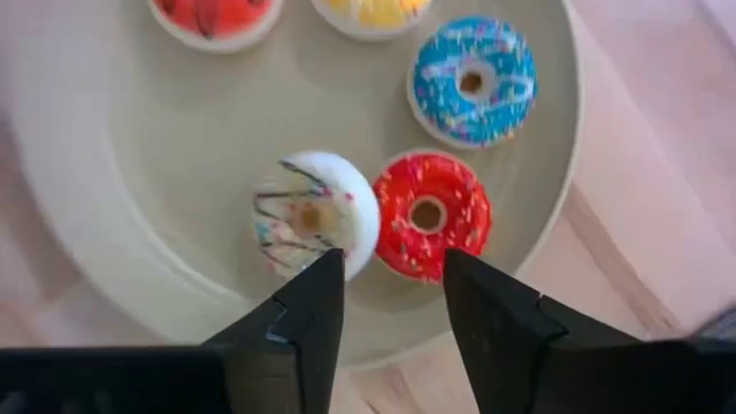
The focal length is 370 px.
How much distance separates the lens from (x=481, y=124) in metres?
0.140

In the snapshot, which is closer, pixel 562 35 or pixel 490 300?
pixel 490 300

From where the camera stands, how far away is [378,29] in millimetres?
139

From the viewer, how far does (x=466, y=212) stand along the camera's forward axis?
13.9cm

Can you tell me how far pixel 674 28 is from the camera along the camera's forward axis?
0.538 feet

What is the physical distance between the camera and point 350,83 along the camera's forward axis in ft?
0.500

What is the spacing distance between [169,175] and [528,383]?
143 millimetres

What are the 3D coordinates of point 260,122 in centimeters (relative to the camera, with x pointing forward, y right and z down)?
(15.1, -4.3, -3.4)

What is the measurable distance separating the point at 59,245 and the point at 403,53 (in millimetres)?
160

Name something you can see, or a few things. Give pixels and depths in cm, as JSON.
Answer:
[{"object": "cream plate", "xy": [127, 248], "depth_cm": 14.5}]

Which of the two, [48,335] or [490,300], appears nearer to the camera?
[490,300]

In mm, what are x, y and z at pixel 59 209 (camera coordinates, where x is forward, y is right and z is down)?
(137, -114, 1)

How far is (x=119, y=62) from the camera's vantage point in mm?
146

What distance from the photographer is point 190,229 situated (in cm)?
15.1

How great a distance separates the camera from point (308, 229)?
0.126m

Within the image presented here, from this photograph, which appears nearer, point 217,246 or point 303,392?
point 303,392

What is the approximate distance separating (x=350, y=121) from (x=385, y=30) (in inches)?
1.44
